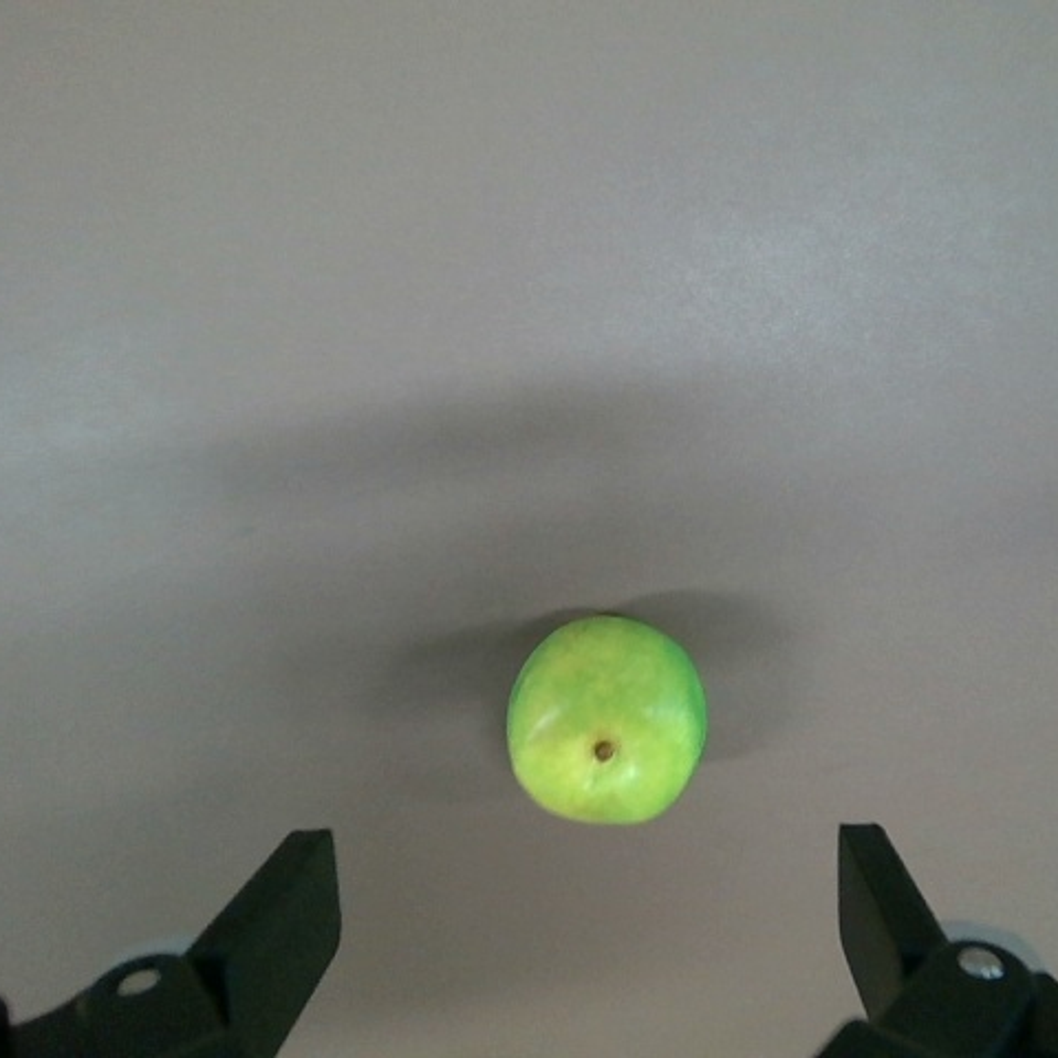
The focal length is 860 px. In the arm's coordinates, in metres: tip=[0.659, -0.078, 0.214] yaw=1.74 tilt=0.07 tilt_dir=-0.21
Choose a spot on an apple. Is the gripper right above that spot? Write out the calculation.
Apple: pixel (607, 710)
Spot straight below the gripper: (626, 584)
Error right in the image: about -0.006 m
Error up in the image: about -0.037 m
Image right, in the arm's axes = (cos(yaw), sin(yaw)) = (cos(1.74), sin(1.74)) = (-0.168, 0.986)
Image up, in the arm's axes = (-sin(yaw), cos(yaw)) = (-0.986, -0.168)
Move = error right * image right + error up * image up = -0.006 * (-0.168, 0.986) + (-0.037) * (-0.986, -0.168) = (0.037, 0.000) m
Goal = tip + move = (0.659, -0.078) + (0.037, 0.000) = (0.696, -0.078) m
Distance to move = sqrt(0.037^2 + 0.000^2) = 0.037 m
Lined up (within 0.02 m)? 0.037 >= 0.02, so no
